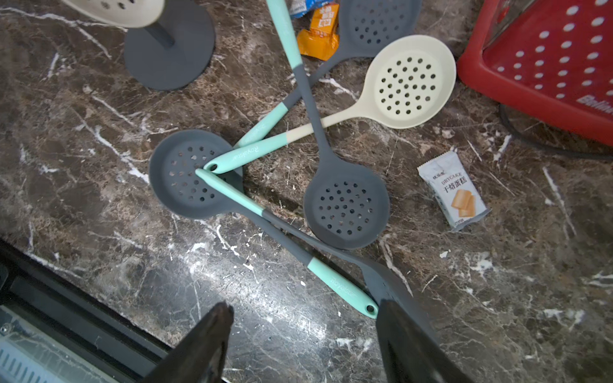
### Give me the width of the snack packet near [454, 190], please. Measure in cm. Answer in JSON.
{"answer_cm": 4.7}

